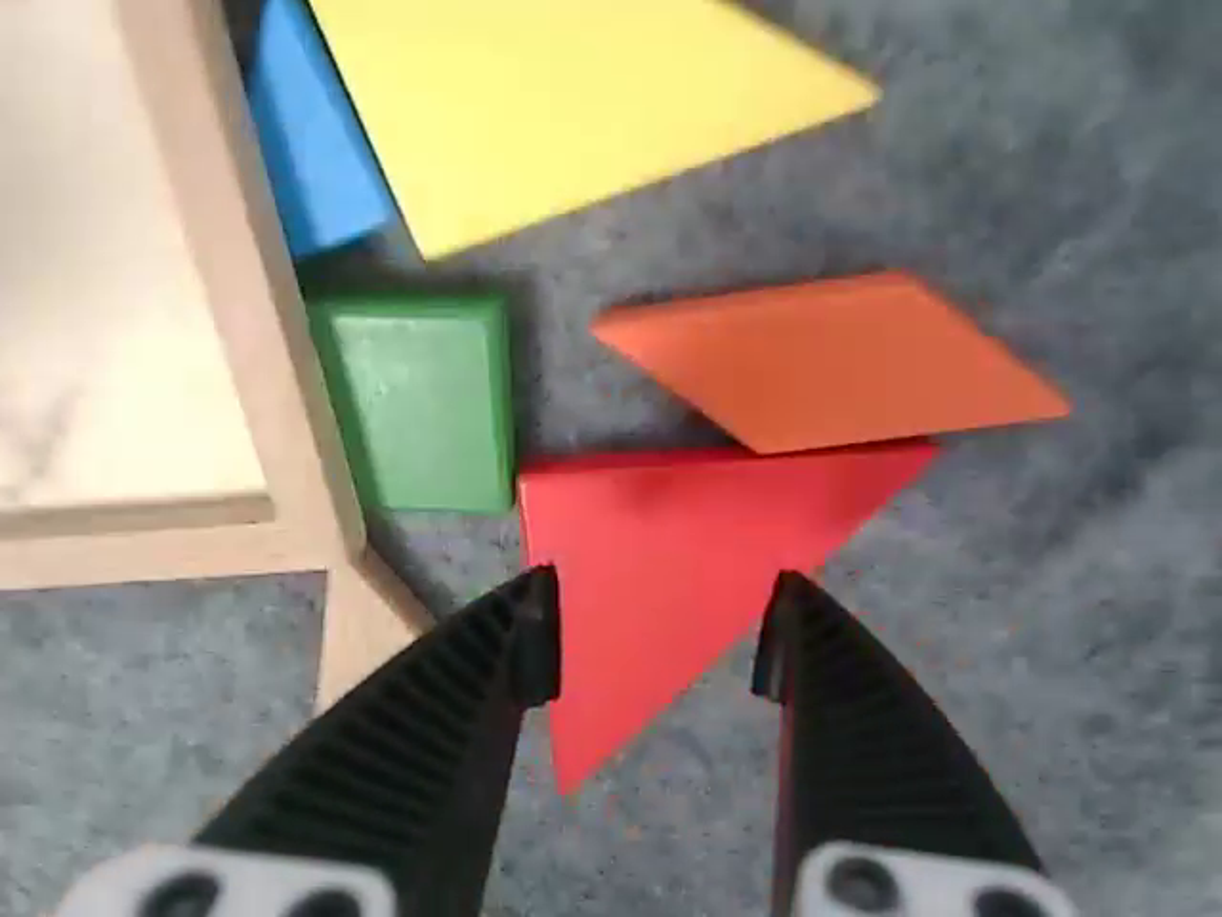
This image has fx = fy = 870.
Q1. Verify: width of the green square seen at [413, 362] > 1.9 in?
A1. No

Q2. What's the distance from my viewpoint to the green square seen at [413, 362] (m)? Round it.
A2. Around 0.14 m.

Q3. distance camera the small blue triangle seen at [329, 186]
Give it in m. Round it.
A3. Depth: 0.13 m.

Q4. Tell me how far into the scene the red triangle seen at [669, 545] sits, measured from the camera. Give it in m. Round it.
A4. Its depth is about 0.15 m.

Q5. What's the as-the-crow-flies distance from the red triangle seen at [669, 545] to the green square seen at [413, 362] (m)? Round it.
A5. I get 0.05 m.

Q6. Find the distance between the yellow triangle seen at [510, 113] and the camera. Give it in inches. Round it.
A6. Around 5 in.

